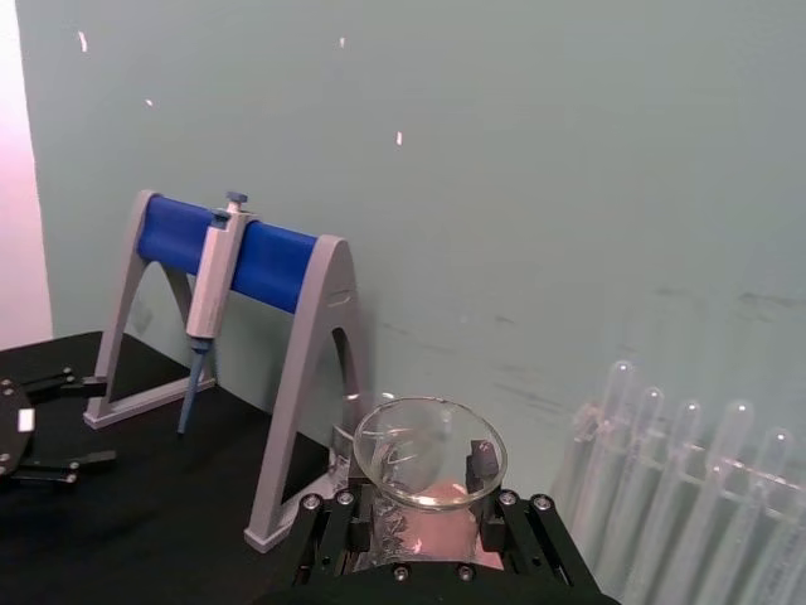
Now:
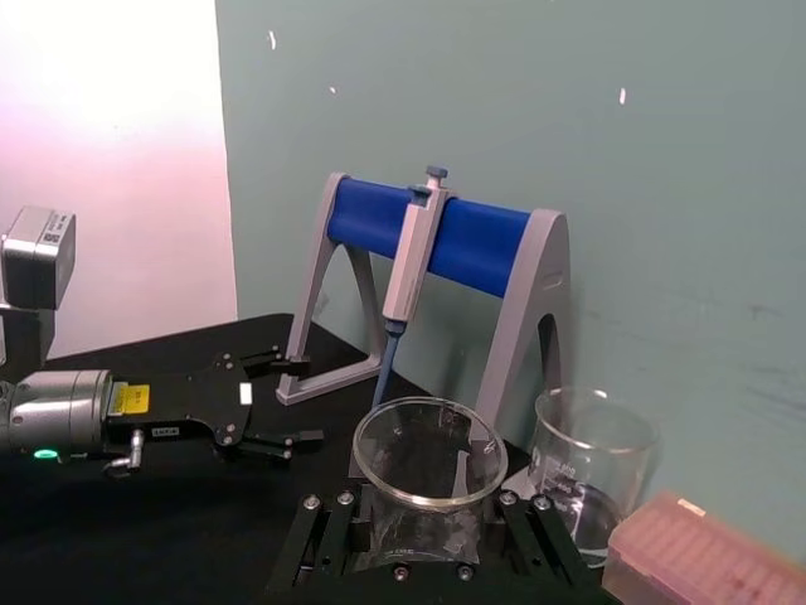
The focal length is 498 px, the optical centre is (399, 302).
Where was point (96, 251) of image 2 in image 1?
out of view
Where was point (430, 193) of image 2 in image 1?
[229, 217]
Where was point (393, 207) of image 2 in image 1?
[200, 227]
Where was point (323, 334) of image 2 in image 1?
[146, 351]
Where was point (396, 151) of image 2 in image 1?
[213, 170]
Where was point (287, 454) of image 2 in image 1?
[72, 478]
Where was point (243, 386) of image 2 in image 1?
[24, 412]
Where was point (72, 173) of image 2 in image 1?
out of view
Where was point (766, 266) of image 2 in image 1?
[503, 285]
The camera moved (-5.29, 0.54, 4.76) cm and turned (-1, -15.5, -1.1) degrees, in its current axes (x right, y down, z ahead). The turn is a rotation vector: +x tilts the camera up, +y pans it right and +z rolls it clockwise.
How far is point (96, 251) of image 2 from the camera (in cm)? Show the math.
Match in image 1: out of view, so can't triangulate
Estimated depth ~ 92.7 cm
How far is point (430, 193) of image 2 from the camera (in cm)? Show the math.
Match in image 1: (229, 217)
Lens distortion: small
With the camera's turn undone = (229, 217) rotated by (1, 15.5, 1.1) degrees = (371, 211)
Parallax in x = 371 - 430 = -59 px
Pixels from centre = 371 - 399 = -28 px
Depth = (focal length * move right - pixels from centre * move ahead) / parallax = (498 * (-5.29) - (-28) * 4.76) / (-59) = (-2634.42 - (-133.28)) / (-59) = -2501.14 / (-59) = 42.4 cm
